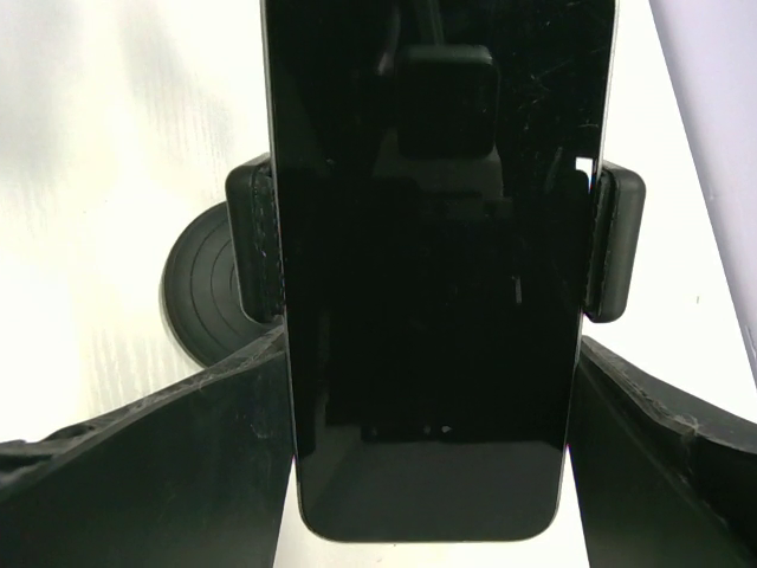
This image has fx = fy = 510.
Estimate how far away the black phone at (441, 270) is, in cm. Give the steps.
Actual size ≈ 6.6 cm
Endpoints: (283, 270), (586, 270)
Size in the image = 586 - 283 = 303 px
Distance = focal length × actual size / size in the image = 510 × 6.6 / 303 = 11.1 cm
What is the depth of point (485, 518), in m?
0.133
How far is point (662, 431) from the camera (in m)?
0.081
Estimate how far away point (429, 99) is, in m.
0.102
